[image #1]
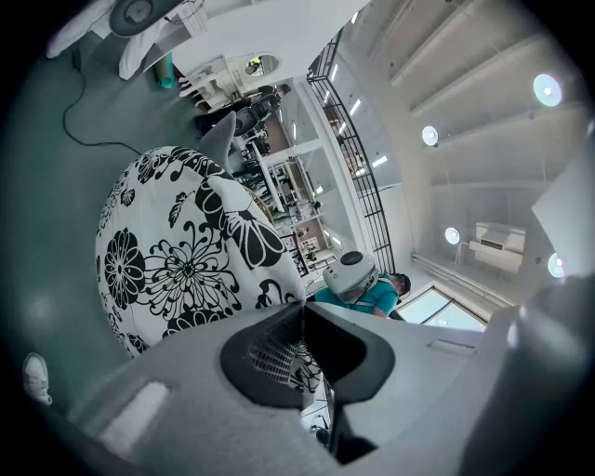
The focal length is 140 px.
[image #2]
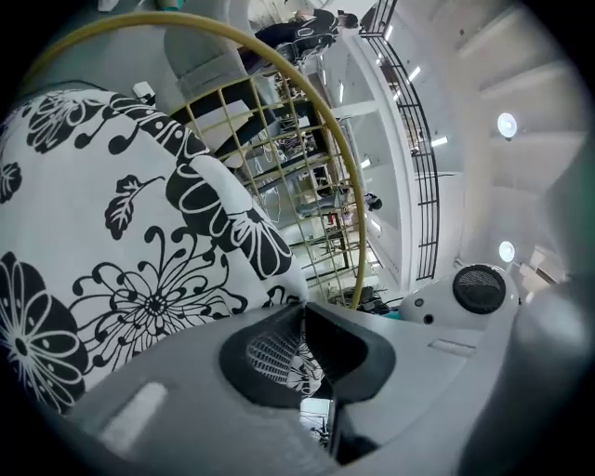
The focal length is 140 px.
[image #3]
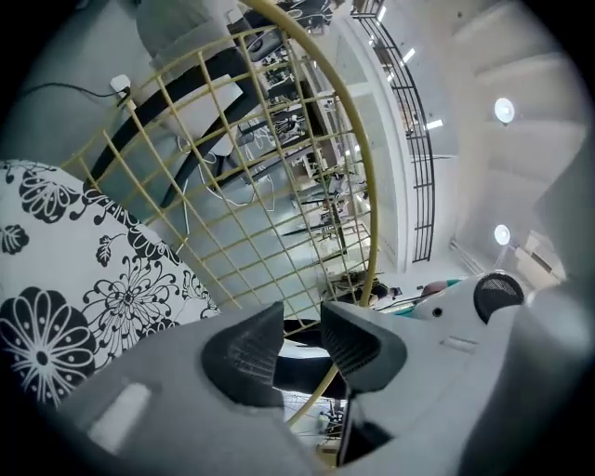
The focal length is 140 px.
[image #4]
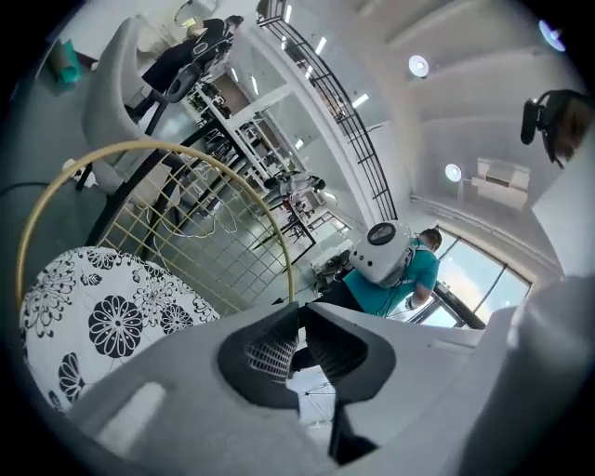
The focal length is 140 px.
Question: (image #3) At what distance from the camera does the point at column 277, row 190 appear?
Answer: 1.95 m

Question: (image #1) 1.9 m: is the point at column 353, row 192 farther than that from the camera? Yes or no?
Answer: Yes

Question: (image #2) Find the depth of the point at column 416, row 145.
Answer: 2.54 m

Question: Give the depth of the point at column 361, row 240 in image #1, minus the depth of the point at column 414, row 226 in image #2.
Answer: 1.20 m

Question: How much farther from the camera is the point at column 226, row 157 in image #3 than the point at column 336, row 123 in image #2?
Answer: 0.69 m

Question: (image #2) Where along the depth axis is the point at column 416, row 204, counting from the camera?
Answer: 2.78 m

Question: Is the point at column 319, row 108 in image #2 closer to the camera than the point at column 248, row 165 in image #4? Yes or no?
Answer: Yes

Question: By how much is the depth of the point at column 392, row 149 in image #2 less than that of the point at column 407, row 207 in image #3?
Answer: 0.47 m

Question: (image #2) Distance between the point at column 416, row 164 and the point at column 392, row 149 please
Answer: 0.85 m

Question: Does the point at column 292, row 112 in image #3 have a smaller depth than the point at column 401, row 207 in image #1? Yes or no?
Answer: Yes

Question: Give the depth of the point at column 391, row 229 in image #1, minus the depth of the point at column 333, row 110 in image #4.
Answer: 1.72 m

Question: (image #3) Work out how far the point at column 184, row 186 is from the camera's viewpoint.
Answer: 0.57 m

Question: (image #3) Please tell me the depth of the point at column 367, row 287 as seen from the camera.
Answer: 0.22 m

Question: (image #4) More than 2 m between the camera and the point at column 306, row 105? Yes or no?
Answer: Yes

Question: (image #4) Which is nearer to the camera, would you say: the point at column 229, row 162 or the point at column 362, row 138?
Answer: The point at column 229, row 162

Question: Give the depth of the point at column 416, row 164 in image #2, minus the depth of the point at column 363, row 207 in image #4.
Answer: -1.27 m

